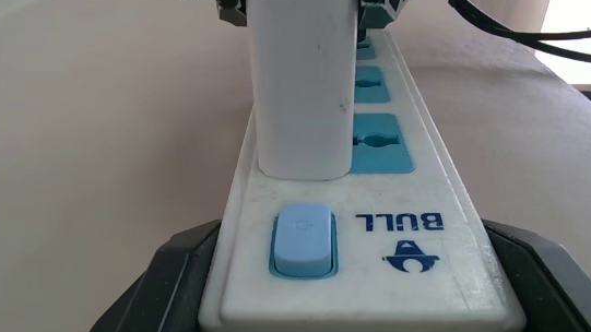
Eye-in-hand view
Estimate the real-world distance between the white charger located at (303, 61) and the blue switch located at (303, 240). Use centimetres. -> approx. 3.6cm
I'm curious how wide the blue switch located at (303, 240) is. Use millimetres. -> approx. 12mm
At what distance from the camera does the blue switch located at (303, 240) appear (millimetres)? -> approx. 83mm
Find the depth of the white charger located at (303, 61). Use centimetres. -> approx. 8.6cm
